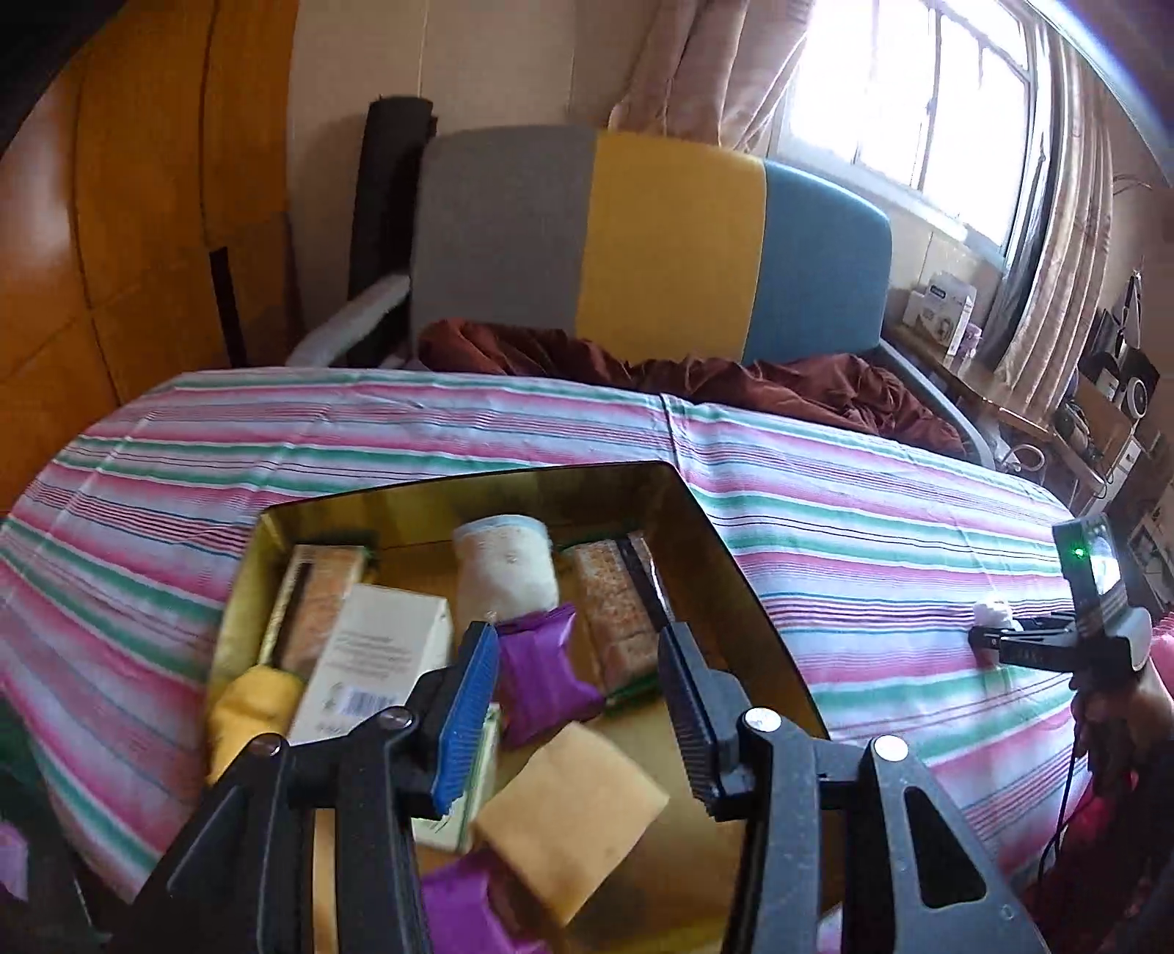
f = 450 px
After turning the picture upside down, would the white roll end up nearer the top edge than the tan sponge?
no
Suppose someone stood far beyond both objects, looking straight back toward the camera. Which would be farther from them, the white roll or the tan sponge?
the tan sponge
